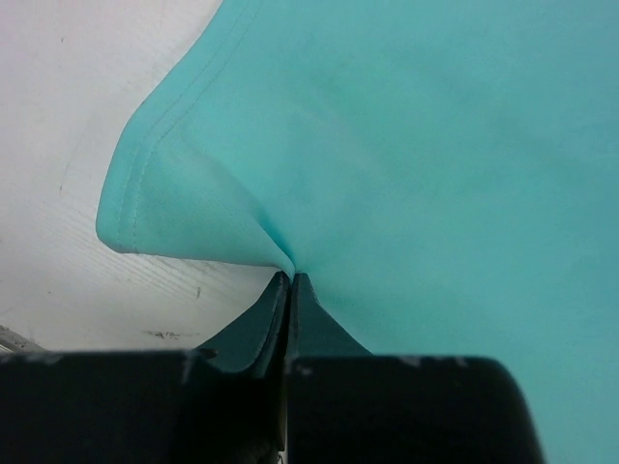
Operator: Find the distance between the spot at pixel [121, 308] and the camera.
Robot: 19.9 centimeters
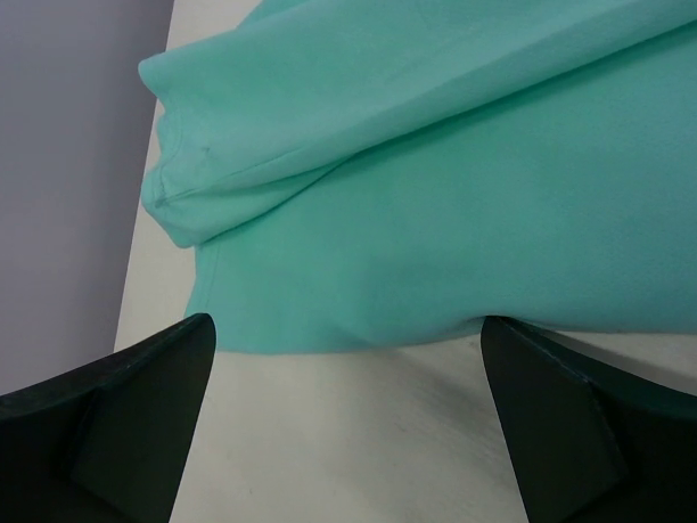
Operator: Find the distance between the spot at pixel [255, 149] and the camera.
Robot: 20.9 centimeters
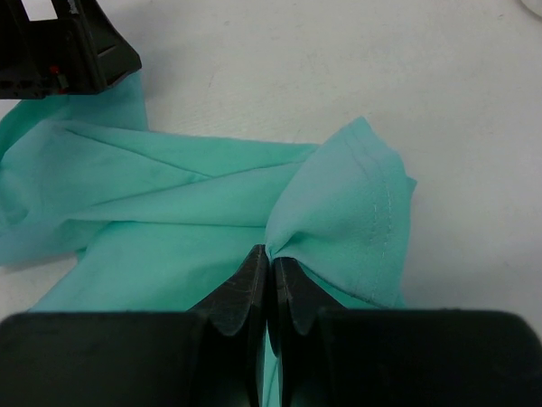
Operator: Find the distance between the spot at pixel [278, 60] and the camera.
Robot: 32.5 centimeters
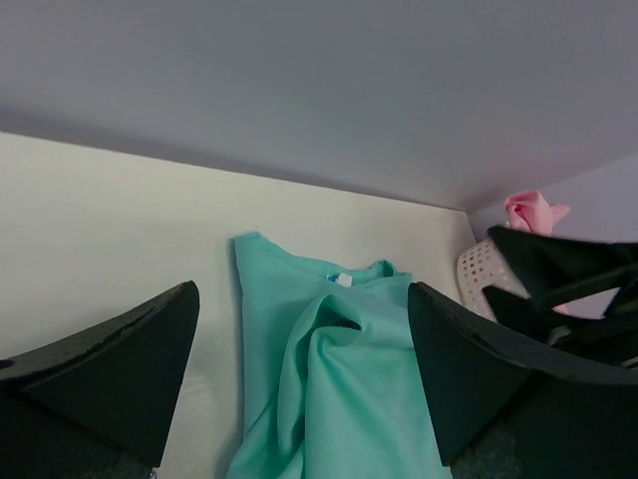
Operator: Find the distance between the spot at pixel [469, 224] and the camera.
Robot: 69.0 centimeters
